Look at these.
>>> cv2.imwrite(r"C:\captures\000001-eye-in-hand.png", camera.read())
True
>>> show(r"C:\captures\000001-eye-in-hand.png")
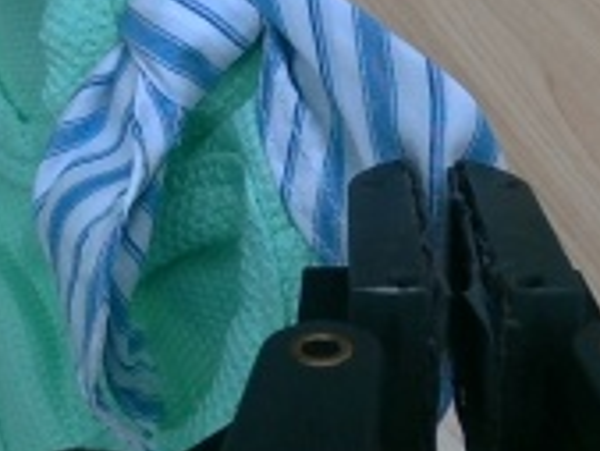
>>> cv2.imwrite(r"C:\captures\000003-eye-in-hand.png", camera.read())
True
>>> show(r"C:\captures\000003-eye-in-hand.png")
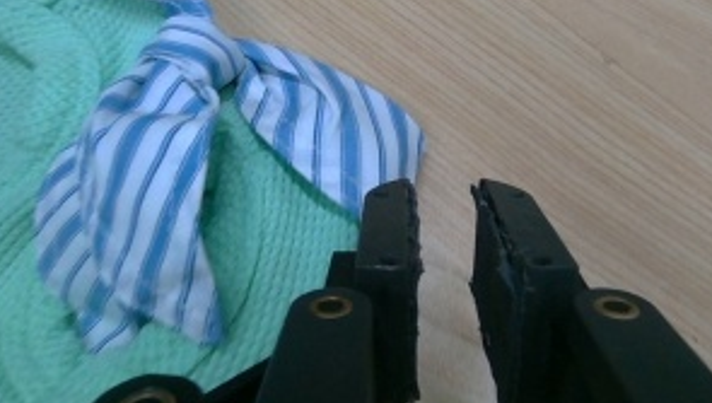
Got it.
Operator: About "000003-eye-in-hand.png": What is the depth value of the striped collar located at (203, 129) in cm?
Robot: About 9.8 centimeters.
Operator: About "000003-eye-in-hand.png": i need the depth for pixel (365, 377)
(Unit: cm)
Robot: About 5.6 centimeters.
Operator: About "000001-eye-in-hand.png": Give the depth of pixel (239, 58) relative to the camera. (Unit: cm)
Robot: About 10.3 centimeters.
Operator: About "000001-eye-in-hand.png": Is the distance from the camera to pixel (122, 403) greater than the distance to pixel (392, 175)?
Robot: Yes.
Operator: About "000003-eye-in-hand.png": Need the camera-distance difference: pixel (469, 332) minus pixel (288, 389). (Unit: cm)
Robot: About 7.3 centimeters.
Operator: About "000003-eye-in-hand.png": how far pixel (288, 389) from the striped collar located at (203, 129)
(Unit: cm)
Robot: About 5.8 centimeters.
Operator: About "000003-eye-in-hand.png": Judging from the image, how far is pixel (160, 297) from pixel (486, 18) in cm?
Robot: About 12.4 centimeters.
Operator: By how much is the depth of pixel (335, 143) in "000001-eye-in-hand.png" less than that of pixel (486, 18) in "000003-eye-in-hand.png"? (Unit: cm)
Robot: 6.6 centimeters.
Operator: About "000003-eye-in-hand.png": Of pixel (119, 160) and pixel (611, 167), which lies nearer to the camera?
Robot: Pixel (119, 160).
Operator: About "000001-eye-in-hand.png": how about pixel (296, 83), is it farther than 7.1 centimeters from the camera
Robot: Yes.
